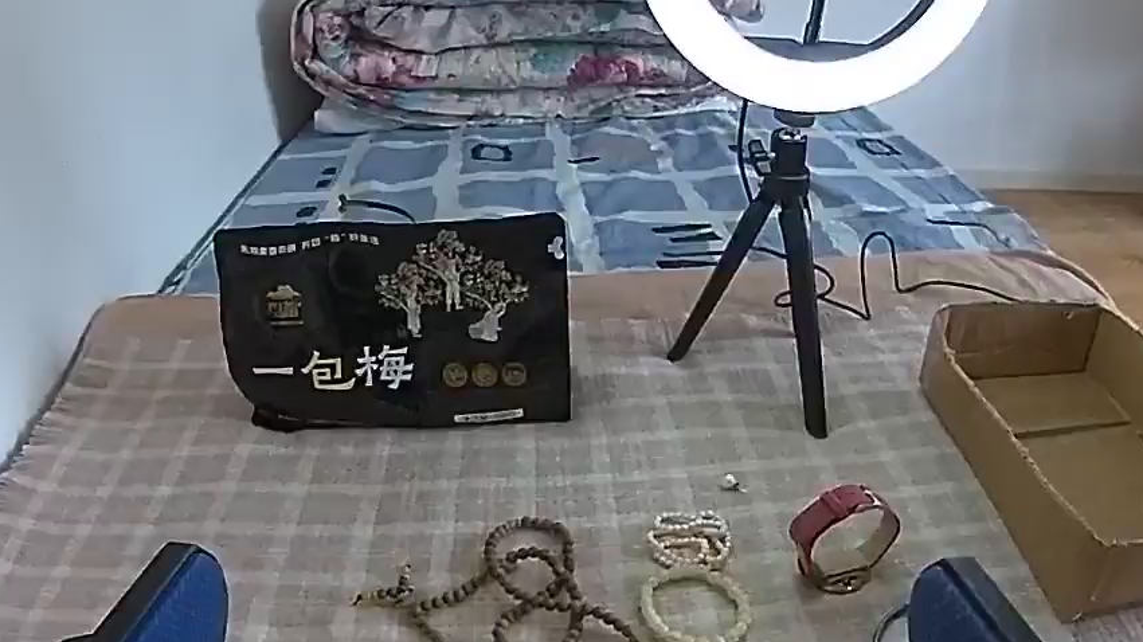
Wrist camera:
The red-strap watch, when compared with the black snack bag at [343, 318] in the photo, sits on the right.
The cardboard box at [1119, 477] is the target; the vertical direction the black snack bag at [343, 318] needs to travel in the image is down.
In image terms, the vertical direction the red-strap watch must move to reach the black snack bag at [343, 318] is up.
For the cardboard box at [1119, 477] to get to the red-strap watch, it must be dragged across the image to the left.
